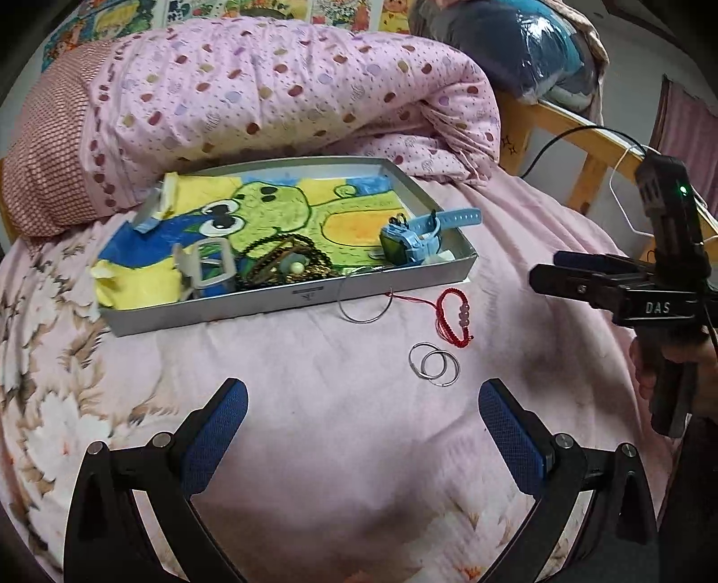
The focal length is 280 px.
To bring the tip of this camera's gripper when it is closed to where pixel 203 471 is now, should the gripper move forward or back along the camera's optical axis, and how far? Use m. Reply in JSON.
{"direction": "back", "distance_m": 0.066}

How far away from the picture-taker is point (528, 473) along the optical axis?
0.200 ft

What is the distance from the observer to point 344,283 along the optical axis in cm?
20.8

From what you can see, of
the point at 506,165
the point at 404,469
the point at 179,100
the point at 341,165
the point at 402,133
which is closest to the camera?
the point at 404,469

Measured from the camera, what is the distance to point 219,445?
7.9 centimetres

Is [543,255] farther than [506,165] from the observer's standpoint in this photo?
No

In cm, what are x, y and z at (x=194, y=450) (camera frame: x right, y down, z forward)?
(-5.0, 4.5, 6.4)

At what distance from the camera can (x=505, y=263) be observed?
11.12 inches

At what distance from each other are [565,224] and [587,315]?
0.21m

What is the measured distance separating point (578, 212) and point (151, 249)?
694 millimetres

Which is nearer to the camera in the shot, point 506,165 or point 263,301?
point 263,301

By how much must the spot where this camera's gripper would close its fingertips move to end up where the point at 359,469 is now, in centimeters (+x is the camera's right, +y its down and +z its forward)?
(0.0, 5.9, 0.5)

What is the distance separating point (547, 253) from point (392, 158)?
29.0cm

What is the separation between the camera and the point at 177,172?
28.8 centimetres

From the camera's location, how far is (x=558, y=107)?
35.2cm

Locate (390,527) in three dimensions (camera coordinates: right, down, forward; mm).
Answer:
(16, 121, 111)

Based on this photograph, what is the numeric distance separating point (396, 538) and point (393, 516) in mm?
14

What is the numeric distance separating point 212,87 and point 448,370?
411mm

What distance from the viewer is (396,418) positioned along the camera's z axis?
6.37 inches

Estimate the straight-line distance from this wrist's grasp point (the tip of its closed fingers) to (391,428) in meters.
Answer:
0.05

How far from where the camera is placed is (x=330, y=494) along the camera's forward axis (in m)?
0.12

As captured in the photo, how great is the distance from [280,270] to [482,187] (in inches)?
15.16

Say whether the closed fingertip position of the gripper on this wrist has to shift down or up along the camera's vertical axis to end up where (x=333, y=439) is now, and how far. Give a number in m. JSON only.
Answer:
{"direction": "down", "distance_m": 0.046}

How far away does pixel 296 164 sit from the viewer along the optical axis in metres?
0.35

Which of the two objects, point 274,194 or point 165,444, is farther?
point 274,194

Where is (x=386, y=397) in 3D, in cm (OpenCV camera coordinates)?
(1.7, 6.1, 17.2)

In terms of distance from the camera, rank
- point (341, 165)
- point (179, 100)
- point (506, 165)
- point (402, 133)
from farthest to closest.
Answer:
1. point (506, 165)
2. point (402, 133)
3. point (341, 165)
4. point (179, 100)
